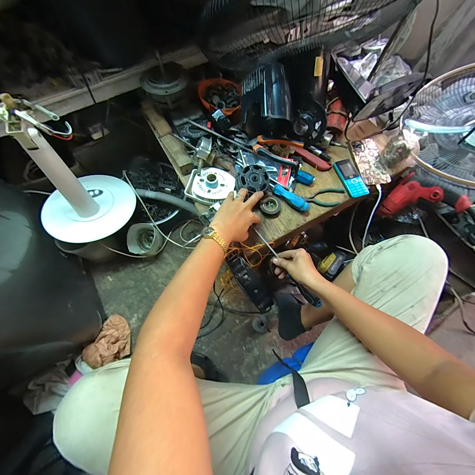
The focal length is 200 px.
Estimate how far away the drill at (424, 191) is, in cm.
65.8
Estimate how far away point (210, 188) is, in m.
0.534
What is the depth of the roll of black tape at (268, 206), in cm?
55.9
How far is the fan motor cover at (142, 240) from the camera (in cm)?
81.7
